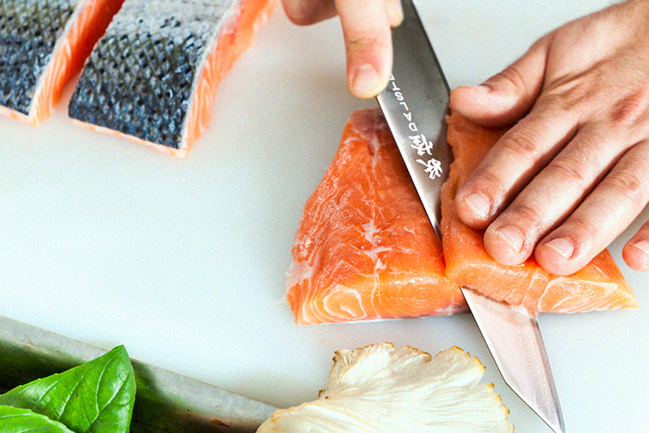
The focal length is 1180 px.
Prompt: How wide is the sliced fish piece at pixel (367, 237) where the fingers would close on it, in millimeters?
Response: 57 millimeters

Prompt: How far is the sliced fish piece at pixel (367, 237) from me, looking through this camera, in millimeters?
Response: 465 millimeters

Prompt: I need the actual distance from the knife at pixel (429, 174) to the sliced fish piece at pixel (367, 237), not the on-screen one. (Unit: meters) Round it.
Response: 0.04 meters

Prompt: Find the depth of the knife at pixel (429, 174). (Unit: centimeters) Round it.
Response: 48 centimeters

